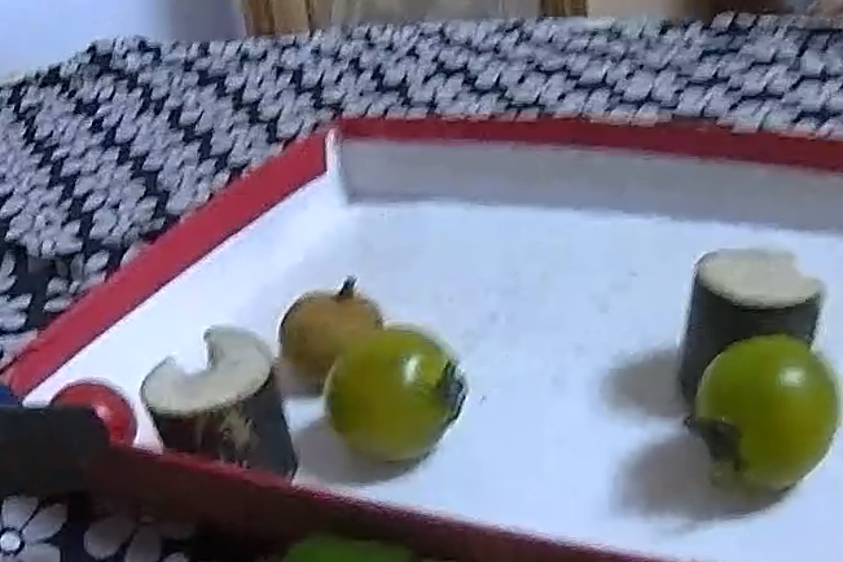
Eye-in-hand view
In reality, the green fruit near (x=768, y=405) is 3 cm wide.
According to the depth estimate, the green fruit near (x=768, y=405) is 21 cm from the camera.
